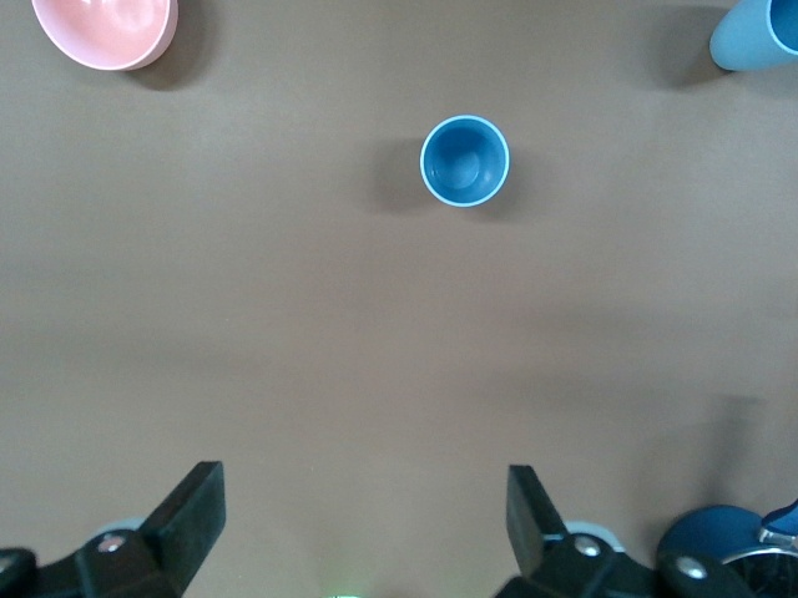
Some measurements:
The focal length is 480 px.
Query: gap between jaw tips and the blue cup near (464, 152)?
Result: 43.0 centimeters
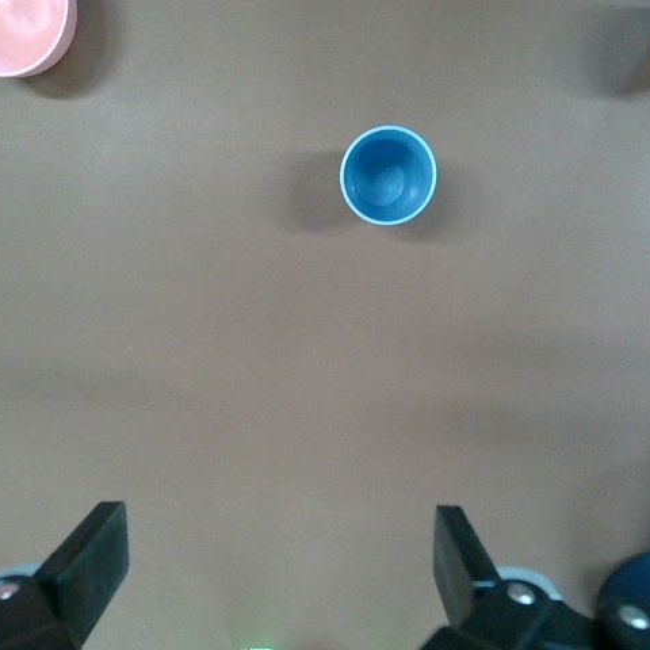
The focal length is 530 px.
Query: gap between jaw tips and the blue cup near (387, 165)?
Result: 43.0 centimeters
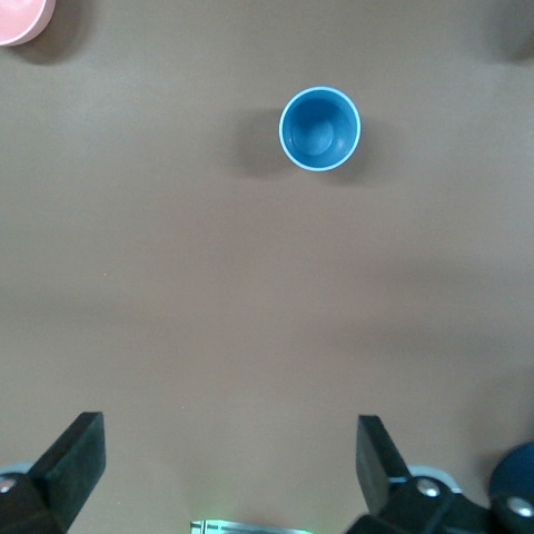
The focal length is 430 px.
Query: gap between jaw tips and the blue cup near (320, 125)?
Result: 42.7 centimeters
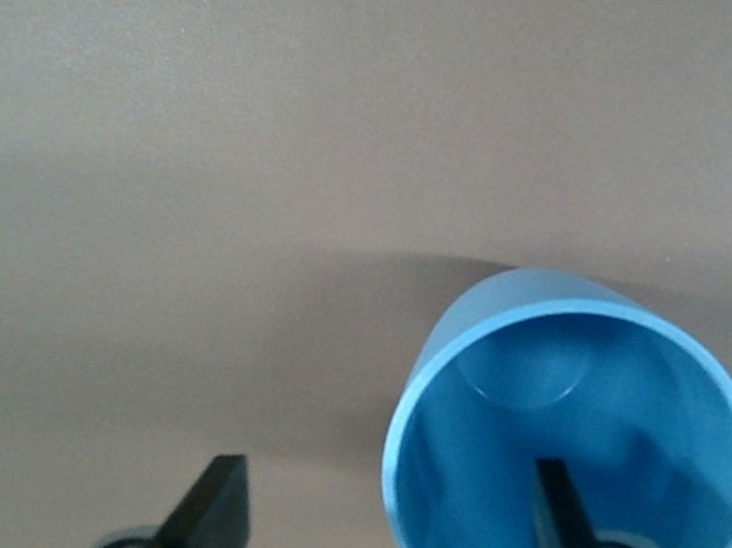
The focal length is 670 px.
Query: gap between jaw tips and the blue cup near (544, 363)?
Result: 9.5 centimeters
